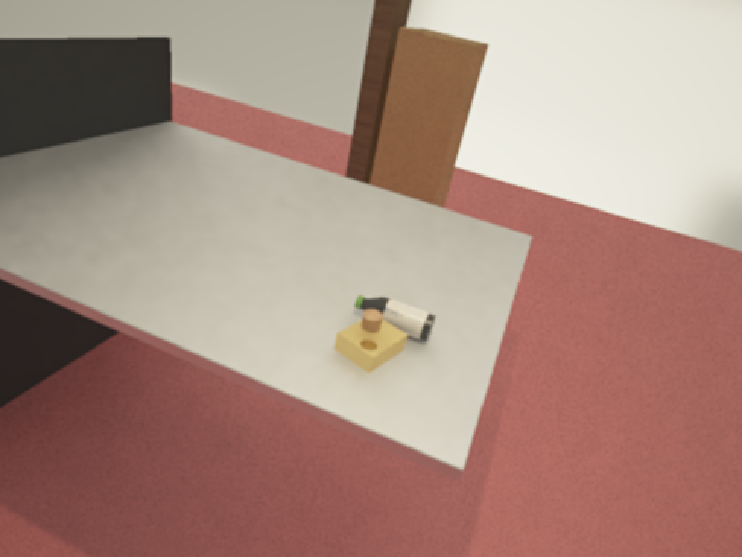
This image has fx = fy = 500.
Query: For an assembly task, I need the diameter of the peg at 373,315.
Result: 4 centimetres.
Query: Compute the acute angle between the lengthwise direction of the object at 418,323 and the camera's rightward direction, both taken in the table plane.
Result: 21 degrees.
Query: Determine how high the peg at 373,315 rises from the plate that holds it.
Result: 3 centimetres.
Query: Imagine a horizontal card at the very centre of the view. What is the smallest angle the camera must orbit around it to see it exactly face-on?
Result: 61 degrees.
